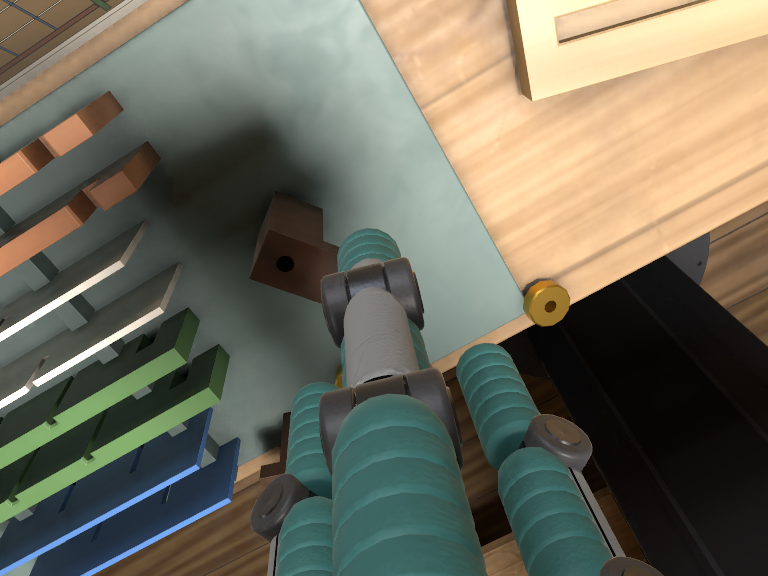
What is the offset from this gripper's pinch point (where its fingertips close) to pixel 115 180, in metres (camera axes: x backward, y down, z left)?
(-0.160, -0.073, 0.134)

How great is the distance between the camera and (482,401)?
0.554 ft

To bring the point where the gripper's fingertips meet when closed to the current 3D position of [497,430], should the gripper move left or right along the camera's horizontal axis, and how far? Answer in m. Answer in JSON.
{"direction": "right", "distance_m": 0.023}

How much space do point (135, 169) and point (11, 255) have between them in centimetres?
7.6

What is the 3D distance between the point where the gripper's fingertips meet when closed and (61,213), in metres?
0.239

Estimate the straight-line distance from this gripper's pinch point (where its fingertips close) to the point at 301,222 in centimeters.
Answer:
21.5

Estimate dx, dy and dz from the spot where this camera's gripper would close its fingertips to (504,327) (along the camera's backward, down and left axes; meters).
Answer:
(-0.294, 0.006, -0.079)

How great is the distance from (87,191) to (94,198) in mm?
27

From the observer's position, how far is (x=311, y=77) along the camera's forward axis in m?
0.378

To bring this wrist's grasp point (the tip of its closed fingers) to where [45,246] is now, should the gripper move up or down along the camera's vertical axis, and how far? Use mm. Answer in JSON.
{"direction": "up", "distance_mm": 42}

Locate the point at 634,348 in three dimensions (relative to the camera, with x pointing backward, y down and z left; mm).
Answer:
(-977, 86, -356)

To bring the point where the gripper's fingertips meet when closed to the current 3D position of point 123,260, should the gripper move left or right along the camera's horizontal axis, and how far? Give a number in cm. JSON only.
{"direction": "left", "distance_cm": 13.8}

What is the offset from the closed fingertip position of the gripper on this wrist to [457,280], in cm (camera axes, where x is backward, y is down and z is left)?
(-26.6, -2.6, -4.4)

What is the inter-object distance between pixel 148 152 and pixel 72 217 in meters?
0.059

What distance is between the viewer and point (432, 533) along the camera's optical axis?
67mm

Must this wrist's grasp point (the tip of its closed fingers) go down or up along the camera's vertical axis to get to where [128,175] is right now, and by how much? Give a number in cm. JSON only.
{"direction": "up", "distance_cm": 7.6}

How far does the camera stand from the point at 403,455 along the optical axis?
3.08 inches

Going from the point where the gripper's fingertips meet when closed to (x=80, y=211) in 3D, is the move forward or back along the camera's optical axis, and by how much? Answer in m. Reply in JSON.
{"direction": "forward", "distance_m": 0.173}

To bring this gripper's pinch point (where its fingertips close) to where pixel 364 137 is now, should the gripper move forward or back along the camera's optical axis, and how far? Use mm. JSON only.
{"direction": "forward", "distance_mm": 220}

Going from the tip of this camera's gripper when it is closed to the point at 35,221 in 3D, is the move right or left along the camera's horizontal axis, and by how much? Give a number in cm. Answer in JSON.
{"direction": "left", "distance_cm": 18.3}
